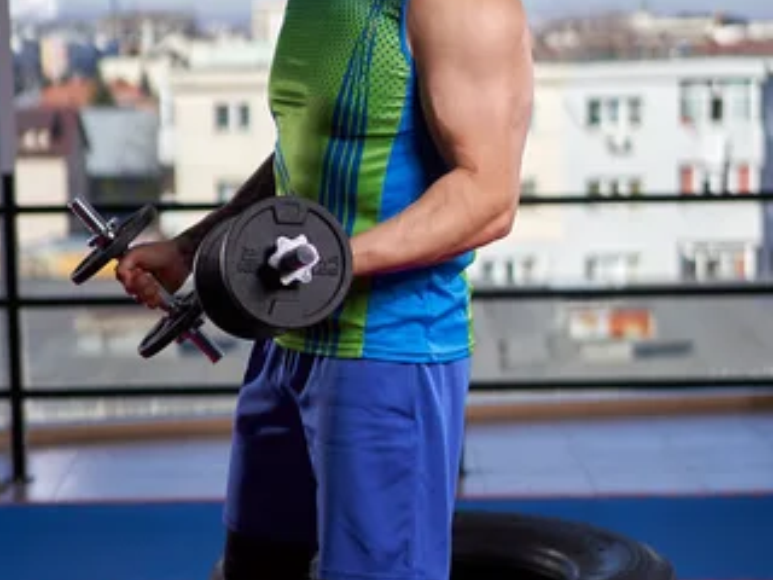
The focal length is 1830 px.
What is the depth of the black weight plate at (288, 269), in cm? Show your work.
Edge pixels: (278, 197), (278, 335)
True size ≈ 15.1 cm
Size in the image = 335 − 197 = 138 px
Depth = focal length × true size ÷ size in the image = 1830 × 15.1 ÷ 138 = 200.2 cm
